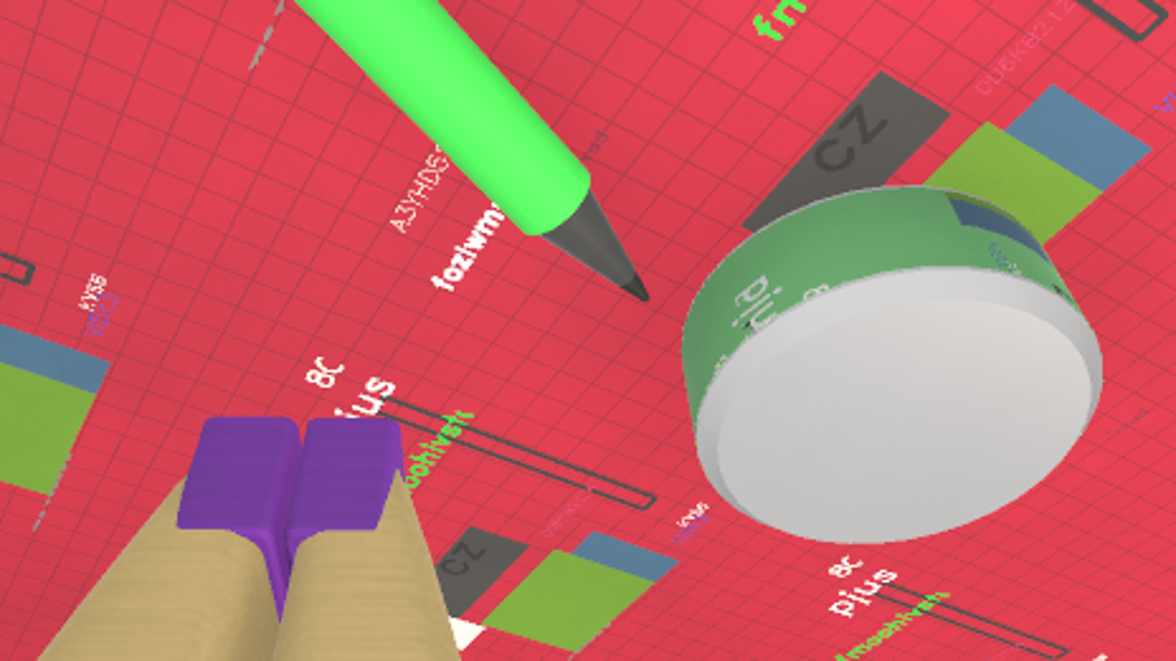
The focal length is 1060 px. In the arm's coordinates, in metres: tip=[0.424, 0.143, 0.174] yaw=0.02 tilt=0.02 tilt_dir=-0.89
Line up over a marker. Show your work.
Marker: at (396, 34)
Where the gripper would land: (387, 58)
Offset right in the image: about 0.002 m
Offset up in the image: about 0.004 m
Image right, in the arm's axes = (cos(yaw), sin(yaw)) = (cos(0.02), sin(0.02)) = (1.000, 0.020)
Image up, in the arm's axes = (-sin(yaw), cos(yaw)) = (-0.020, 1.000)
Move = offset right * image right + offset up * image up = 0.002 * (1.000, 0.020) + 0.004 * (-0.020, 1.000) = (0.002, 0.004) m
New position = tip + move = (0.424, 0.143) + (0.002, 0.004) = (0.426, 0.147) m
Distance to move = sqrt(0.002^2 + 0.004^2) = 0.004 m
Already lined up (within 0.02 m)? 0.004 < 0.02, so yes
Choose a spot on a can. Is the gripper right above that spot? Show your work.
Can: at (885, 365)
Where the gripper would land: (387, 58)
Offset right in the image: about 0.096 m
Offset up in the image: about -0.058 m
Image right, in the arm's axes = (cos(yaw), sin(yaw)) = (cos(0.02), sin(0.02)) = (1.000, 0.020)
Image up, in the arm's axes = (-sin(yaw), cos(yaw)) = (-0.020, 1.000)
Move = offset right * image right + offset up * image up = 0.096 * (1.000, 0.020) + (-0.058) * (-0.020, 1.000) = (0.097, -0.056) m
New position = tip + move = (0.424, 0.143) + (0.097, -0.056) = (0.521, 0.087) m
Distance to move = sqrt(0.097^2 + (-0.056)^2) = 0.112 m
Lined up (within 0.02 m)? 0.112 >= 0.02, so no
